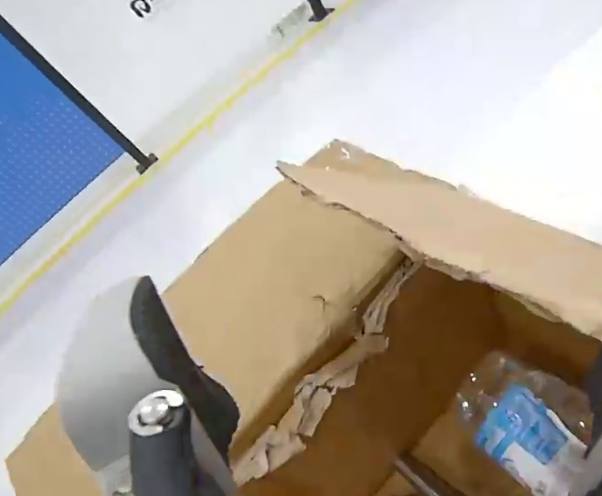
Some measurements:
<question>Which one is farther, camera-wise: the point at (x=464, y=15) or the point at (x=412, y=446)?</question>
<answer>the point at (x=464, y=15)</answer>
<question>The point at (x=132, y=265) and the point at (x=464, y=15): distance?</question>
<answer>1.98 m</answer>
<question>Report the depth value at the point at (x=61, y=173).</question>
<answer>2.68 m</answer>
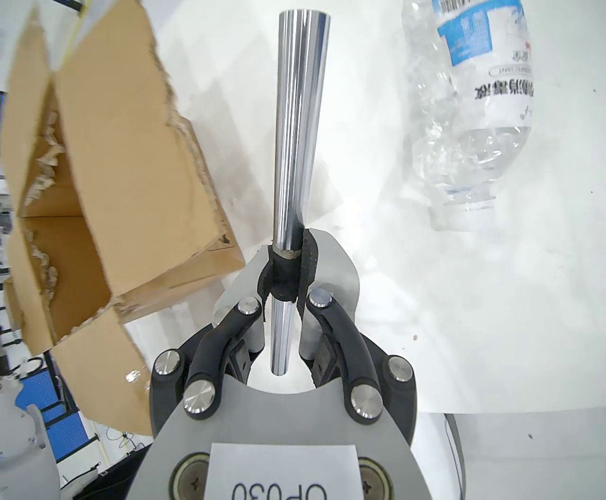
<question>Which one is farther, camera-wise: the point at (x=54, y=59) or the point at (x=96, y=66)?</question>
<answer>the point at (x=54, y=59)</answer>
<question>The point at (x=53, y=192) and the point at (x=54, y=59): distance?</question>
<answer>3.47 m</answer>
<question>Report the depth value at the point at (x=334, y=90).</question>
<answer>0.74 m</answer>
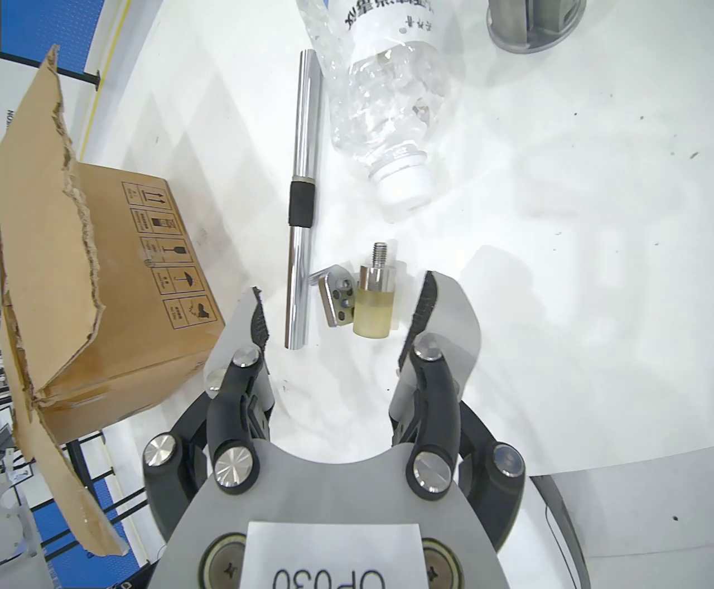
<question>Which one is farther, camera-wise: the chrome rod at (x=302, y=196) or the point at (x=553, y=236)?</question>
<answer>the chrome rod at (x=302, y=196)</answer>
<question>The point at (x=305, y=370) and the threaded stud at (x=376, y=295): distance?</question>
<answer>0.11 m</answer>
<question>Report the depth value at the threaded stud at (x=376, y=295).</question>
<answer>0.17 m</answer>
